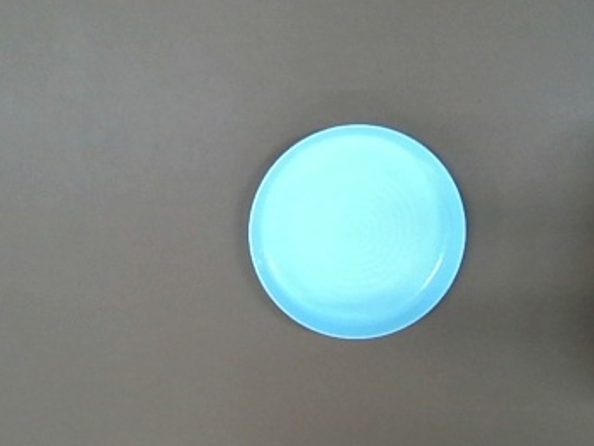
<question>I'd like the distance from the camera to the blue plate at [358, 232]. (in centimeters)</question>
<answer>58</answer>
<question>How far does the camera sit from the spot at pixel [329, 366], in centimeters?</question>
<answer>60</answer>
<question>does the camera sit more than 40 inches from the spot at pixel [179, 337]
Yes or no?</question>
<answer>No.</answer>
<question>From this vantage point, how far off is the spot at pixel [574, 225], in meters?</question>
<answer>0.59</answer>
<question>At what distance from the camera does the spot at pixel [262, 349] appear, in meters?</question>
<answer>0.60</answer>
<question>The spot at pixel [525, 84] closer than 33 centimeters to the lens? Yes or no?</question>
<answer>No.</answer>
